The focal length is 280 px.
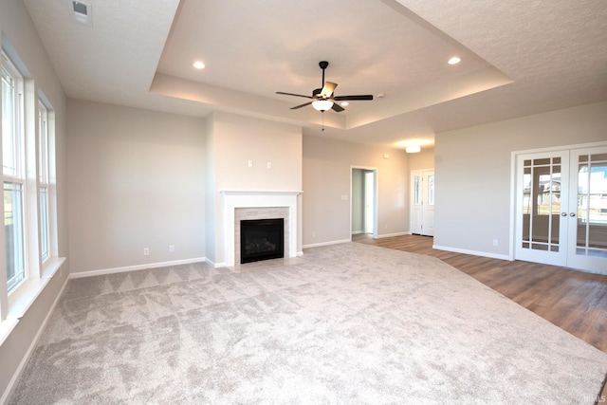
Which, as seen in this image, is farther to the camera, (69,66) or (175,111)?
(175,111)

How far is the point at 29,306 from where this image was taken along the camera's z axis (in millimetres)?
2113

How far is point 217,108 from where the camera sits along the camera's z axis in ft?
15.7

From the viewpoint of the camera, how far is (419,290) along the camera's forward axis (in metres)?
3.66

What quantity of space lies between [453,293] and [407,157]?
6.28 metres

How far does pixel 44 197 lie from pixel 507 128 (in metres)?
7.41

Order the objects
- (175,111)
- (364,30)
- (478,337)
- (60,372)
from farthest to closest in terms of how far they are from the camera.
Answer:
1. (175,111)
2. (364,30)
3. (478,337)
4. (60,372)

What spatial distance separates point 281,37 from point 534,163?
5.07 metres

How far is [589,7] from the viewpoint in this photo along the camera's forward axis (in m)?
2.27

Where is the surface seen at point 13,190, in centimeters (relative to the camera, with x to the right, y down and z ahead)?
(-241, -10, 233)

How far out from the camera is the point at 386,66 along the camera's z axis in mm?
3938

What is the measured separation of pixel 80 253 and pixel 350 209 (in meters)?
5.78

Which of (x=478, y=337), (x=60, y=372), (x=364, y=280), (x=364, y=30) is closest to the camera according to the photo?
(x=60, y=372)

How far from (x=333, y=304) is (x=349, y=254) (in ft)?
9.10

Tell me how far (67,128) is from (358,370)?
5.08 m

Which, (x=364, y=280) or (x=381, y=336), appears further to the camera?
(x=364, y=280)

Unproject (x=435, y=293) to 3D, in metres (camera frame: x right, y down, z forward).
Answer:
(1.68, 1.16, 3.56)

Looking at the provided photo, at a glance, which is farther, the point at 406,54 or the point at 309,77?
the point at 309,77

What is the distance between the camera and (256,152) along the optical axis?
5332mm

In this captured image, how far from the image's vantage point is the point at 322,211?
277 inches

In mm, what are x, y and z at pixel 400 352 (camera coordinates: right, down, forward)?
(779, 1200, 2246)

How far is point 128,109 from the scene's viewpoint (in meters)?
4.66

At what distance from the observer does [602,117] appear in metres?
4.38
